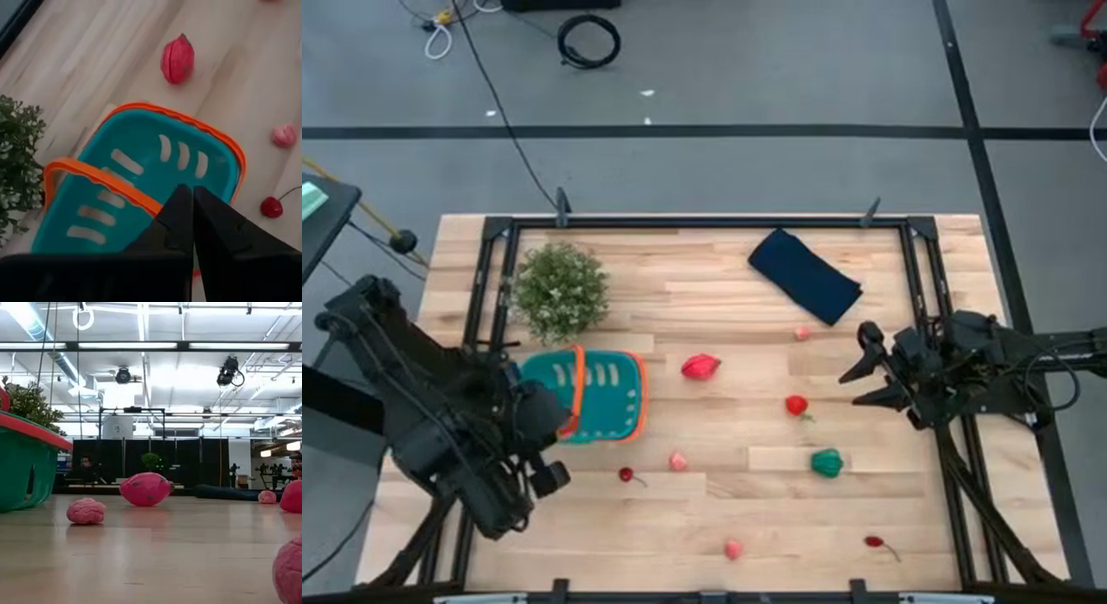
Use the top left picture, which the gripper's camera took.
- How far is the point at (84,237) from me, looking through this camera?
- Around 35.4cm.
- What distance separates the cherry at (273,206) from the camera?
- Around 31.6cm.
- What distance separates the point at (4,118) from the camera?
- Around 27.1cm.
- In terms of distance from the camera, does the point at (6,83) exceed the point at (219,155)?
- Yes.
